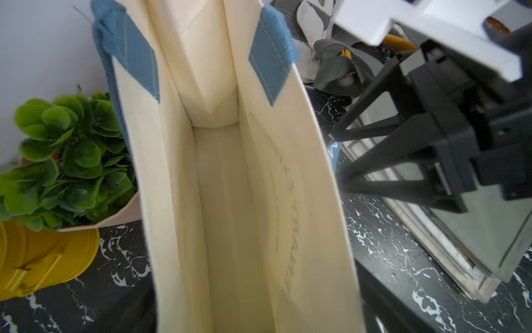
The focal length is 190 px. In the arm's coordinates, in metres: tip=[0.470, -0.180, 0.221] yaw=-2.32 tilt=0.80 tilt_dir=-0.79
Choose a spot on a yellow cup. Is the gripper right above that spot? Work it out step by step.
Yellow cup: at (45, 258)
Spot straight below the gripper: (255, 242)
Offset right in the picture ≈ -0.230 m
Offset up in the picture ≈ -0.009 m
Picture right, in the arm's axes = (cos(yaw), sin(yaw)) = (cos(-2.32), sin(-2.32)) = (-0.681, -0.732)
Picture up, in the arm's axes = (-sin(yaw), cos(yaw)) = (0.732, -0.681)
Move = offset right × picture right + offset up × picture up = -0.230 × (-0.681, -0.732) + (-0.009) × (0.732, -0.681) = (0.150, 0.174) m
Target = tip + move = (0.470, -0.180) + (0.150, 0.174) = (0.620, -0.006) m
Distance to move = √(0.150² + 0.174²) = 0.230 m
Lined up (within 0.02 m)? 0.230 ≥ 0.02, so no
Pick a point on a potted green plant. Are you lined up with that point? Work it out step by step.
Potted green plant: at (73, 186)
Spot straight below the gripper: (255, 242)
Offset right in the picture ≈ -0.163 m
Offset up in the picture ≈ 0.052 m
Picture right, in the arm's axes = (cos(yaw), sin(yaw)) = (cos(-2.32), sin(-2.32)) = (-0.681, -0.732)
Picture up, in the arm's axes = (-sin(yaw), cos(yaw)) = (0.732, -0.681)
Move = offset right × picture right + offset up × picture up = -0.163 × (-0.681, -0.732) + 0.052 × (0.732, -0.681) = (0.149, 0.084) m
Target = tip + move = (0.470, -0.180) + (0.149, 0.084) = (0.619, -0.096) m
Distance to move = √(0.149² + 0.084²) = 0.171 m
Lined up (within 0.02 m)? 0.171 ≥ 0.02, so no
